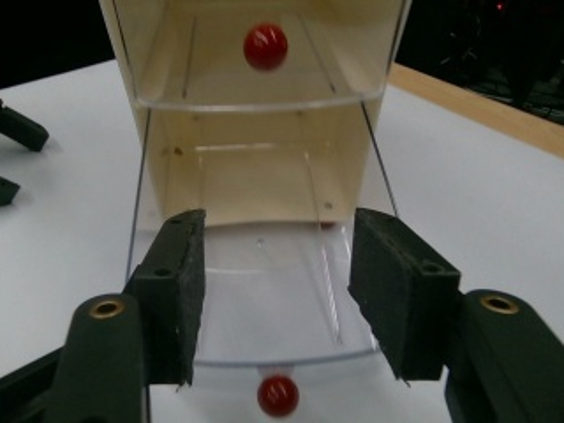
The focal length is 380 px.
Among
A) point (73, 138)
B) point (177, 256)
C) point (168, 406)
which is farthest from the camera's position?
point (73, 138)

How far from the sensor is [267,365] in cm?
19.8

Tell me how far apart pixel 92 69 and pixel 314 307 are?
0.395m

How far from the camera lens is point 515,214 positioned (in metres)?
0.291

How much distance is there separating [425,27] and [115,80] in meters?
1.465

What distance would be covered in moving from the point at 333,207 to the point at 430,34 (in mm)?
1588

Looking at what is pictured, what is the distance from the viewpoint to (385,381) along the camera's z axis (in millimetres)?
197

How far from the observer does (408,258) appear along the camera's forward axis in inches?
3.08

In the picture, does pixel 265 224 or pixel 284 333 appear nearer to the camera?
pixel 284 333

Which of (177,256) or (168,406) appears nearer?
(177,256)

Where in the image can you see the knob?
(277,397)

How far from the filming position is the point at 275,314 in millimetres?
220

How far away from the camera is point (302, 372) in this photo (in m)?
0.197

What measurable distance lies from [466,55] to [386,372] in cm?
196.1

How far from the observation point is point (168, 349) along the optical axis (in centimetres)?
7.2

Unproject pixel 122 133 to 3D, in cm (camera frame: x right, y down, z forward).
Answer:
(-14.8, -7.3, 34.4)

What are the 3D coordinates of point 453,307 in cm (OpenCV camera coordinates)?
(3.2, 1.8, 7.5)

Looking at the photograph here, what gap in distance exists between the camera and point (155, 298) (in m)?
0.070
